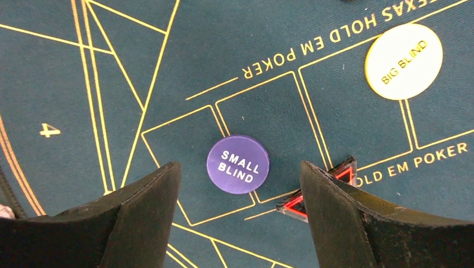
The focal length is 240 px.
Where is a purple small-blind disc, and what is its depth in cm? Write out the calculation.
Pixel: (237, 156)
Opposite edges: (207, 164), (269, 164)
Size in the image = 269 - 207 = 62 px
Actual size ≈ 4.7 cm
Distance = focal length * actual size / size in the image = 240 * 4.7 / 62 = 18.2 cm
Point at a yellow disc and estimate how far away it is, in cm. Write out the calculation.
Pixel: (403, 60)
Opposite edges: (388, 30), (419, 92)
Size in the image = sqrt((419 - 388)^2 + (92 - 30)^2) = 69 px
Actual size ≈ 4.8 cm
Distance = focal length * actual size / size in the image = 240 * 4.8 / 69 = 16.7 cm
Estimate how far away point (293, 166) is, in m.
0.188
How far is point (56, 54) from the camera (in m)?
0.172
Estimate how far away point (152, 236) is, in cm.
10.2
